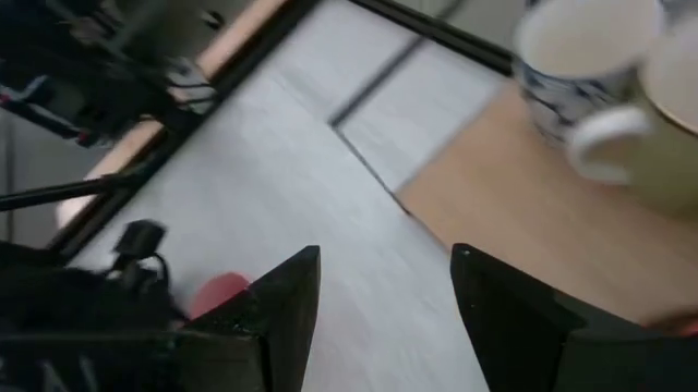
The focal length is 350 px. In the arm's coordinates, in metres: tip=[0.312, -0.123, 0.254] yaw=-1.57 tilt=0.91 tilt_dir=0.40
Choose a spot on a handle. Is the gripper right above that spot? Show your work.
Handle: at (618, 123)
Spot straight below the gripper: (492, 331)
Error right in the picture ≈ 0.105 m
Error up in the picture ≈ 0.098 m
Picture right, in the arm's axes = (cos(yaw), sin(yaw)) = (cos(-1.57), sin(-1.57)) = (0.001, -1.000)
Picture up, in the arm's axes = (-sin(yaw), cos(yaw)) = (1.000, 0.001)
Move = error right × picture right + error up × picture up = 0.105 × (0.001, -1.000) + 0.098 × (1.000, 0.001) = (0.098, -0.105) m
Goal = tip + move = (0.312, -0.123) + (0.098, -0.105) = (0.410, -0.228) m
Distance to move = √(0.098² + (-0.105)²) = 0.144 m
Lined up (within 0.02 m)? 0.144 ≥ 0.02, so no
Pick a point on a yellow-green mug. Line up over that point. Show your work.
Yellow-green mug: at (630, 146)
Spot straight below the gripper: (492, 331)
Error right in the picture ≈ 0.112 m
Error up in the picture ≈ 0.092 m
Picture right, in the arm's axes = (cos(yaw), sin(yaw)) = (cos(-1.57), sin(-1.57)) = (0.001, -1.000)
Picture up, in the arm's axes = (-sin(yaw), cos(yaw)) = (1.000, 0.001)
Move = error right × picture right + error up × picture up = 0.112 × (0.001, -1.000) + 0.092 × (1.000, 0.001) = (0.092, -0.112) m
Goal = tip + move = (0.312, -0.123) + (0.092, -0.112) = (0.404, -0.235) m
Distance to move = √(0.092² + (-0.112)²) = 0.145 m
Already lined up (within 0.02 m)? 0.145 ≥ 0.02, so no
